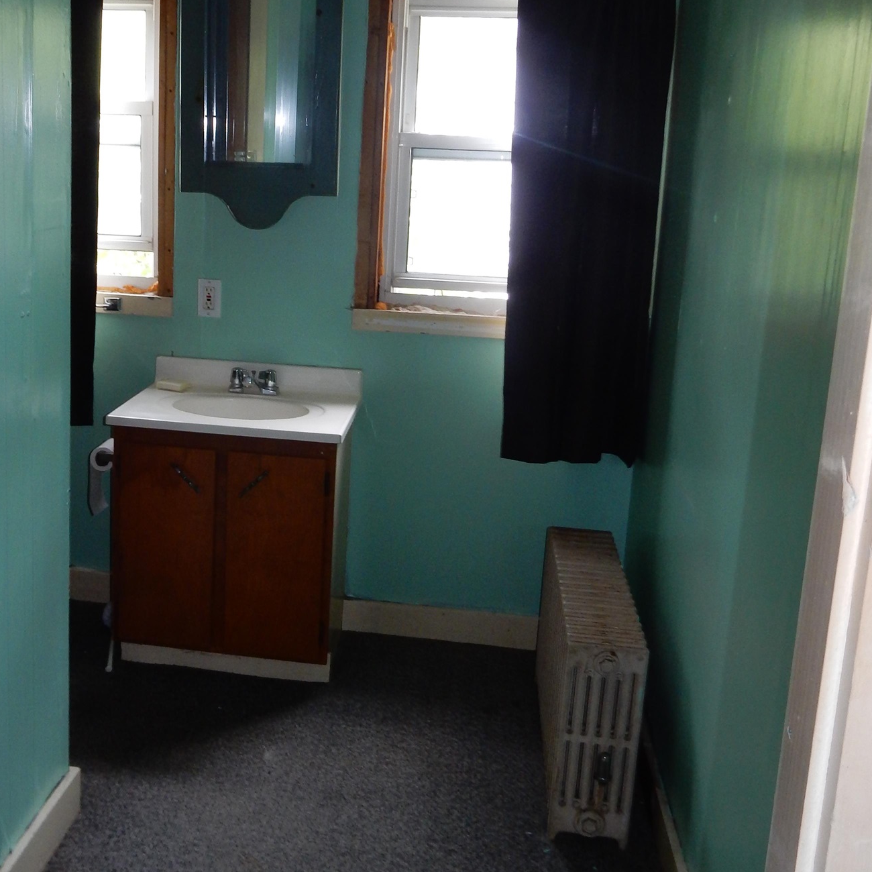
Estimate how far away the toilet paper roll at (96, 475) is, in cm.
317.0
